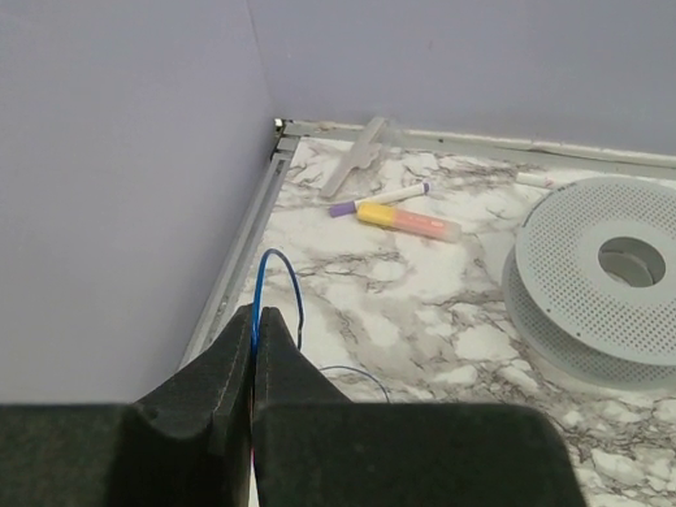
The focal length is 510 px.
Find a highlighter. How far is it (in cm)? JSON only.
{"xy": [380, 215], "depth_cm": 59.3}
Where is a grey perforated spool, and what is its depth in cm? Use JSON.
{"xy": [629, 226], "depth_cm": 47.9}
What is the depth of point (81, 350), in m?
0.416
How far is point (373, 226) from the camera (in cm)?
60.3
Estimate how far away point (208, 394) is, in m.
0.083
